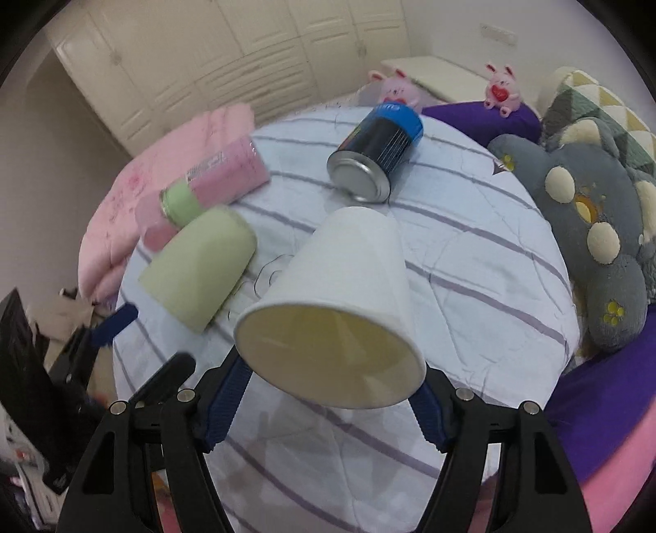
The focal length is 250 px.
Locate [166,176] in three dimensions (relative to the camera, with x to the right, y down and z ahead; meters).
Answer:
(-0.622, -0.414, 0.800)

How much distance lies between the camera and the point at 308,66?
1301 millimetres

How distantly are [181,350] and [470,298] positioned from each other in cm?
25.9

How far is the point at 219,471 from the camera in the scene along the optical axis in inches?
5.88

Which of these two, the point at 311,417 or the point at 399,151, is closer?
the point at 311,417

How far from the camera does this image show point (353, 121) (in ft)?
1.03

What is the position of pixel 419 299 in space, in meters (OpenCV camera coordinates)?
(0.072, 0.013, 0.178)

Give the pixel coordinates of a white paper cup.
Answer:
[349, 295]

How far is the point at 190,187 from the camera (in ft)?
0.81

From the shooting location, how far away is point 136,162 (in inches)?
40.97

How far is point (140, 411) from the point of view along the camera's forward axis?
67mm

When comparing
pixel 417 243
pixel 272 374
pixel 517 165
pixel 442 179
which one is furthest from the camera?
pixel 517 165

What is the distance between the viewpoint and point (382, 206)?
228mm

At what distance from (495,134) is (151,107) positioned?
2.10m

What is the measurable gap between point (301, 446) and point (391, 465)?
0.06 m

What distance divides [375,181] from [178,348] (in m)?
0.24

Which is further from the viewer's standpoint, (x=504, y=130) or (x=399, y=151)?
(x=504, y=130)

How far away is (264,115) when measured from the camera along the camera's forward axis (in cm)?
157.1
